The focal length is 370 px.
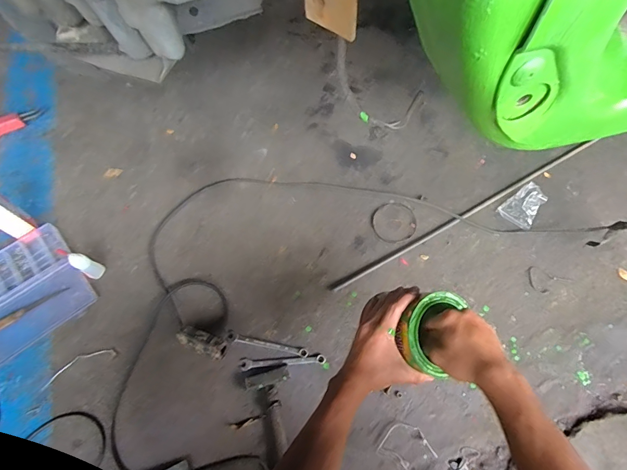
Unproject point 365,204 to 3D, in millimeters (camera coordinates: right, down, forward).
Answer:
(121, -70, 851)

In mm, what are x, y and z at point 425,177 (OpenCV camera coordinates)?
(271, -140, 882)

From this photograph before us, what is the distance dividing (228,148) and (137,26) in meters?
0.663

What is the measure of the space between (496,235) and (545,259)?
0.359ft

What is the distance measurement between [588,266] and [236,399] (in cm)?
77.4

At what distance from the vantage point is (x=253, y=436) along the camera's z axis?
662 mm

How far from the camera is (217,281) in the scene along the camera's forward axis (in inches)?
30.93

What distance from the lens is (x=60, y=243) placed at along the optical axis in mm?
834

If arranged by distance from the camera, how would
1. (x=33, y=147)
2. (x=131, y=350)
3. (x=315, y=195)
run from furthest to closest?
(x=33, y=147) > (x=315, y=195) > (x=131, y=350)

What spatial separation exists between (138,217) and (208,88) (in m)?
0.420

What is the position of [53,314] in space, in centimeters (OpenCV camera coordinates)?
(-52.5, 16.1, 76.6)

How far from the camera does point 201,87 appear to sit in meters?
1.038

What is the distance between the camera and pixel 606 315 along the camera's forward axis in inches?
28.81

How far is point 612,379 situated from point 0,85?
1.601m

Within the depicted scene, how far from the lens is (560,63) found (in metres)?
0.162

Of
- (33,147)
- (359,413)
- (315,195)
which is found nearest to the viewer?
(359,413)

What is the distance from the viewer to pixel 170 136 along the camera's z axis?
97.2 cm

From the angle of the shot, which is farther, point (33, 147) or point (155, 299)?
point (33, 147)

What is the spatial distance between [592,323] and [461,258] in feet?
0.923

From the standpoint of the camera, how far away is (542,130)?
209 millimetres

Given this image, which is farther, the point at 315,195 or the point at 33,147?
the point at 33,147

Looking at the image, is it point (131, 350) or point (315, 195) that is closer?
point (131, 350)

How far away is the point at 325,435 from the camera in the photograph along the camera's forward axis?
0.421 metres
